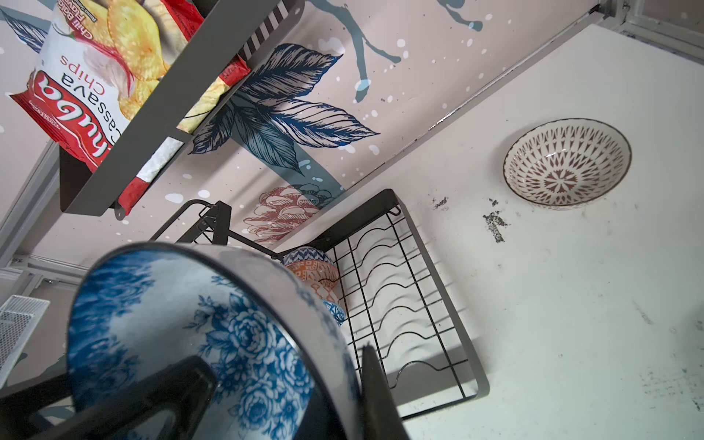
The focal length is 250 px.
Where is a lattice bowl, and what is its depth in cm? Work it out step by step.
Location: (568, 161)
Opposite edges: (556, 120), (578, 204)
Span in pixels = sqrt((578 - 556)^2 + (204 - 120)^2) = 87 px
True span ≈ 10.2 cm
Depth = focal length * true span / span in pixels = 250 * 10.2 / 87 = 29.3 cm
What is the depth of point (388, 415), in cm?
6.2
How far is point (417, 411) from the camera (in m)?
0.32
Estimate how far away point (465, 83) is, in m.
0.48
